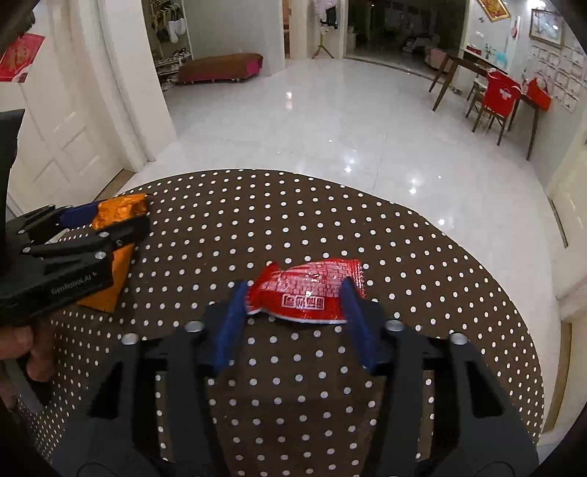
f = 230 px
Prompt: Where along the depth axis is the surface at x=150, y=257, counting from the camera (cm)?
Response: 14 cm from the camera.

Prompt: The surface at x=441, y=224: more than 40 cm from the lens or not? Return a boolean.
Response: true

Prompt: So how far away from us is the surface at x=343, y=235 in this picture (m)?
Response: The camera is 0.15 m from the surface at x=343, y=235.

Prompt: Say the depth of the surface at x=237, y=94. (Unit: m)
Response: Around 2.13 m.

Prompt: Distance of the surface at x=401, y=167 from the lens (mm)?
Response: It's roughly 1293 mm from the lens.

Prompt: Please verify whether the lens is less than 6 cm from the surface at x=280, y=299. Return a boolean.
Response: false

